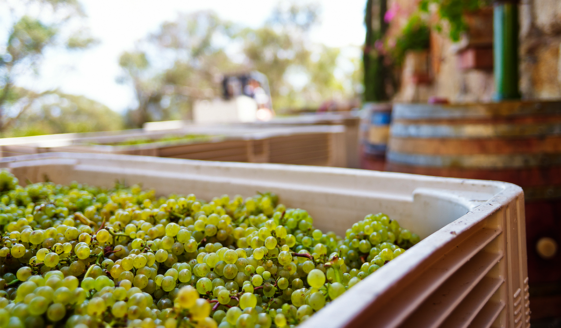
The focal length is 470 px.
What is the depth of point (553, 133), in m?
2.971
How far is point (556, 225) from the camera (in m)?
2.939
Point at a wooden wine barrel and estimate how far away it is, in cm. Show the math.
Pixel: (374, 135)
Opposite edges: (371, 169), (377, 103)
Span in the image = sqrt((377 - 371)^2 + (169 - 103)^2) = 66 px
Physical span: about 51.8 cm
Distance = focal length * physical span / span in the image = 470 * 51.8 / 66 = 368.9 cm
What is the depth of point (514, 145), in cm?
298.1
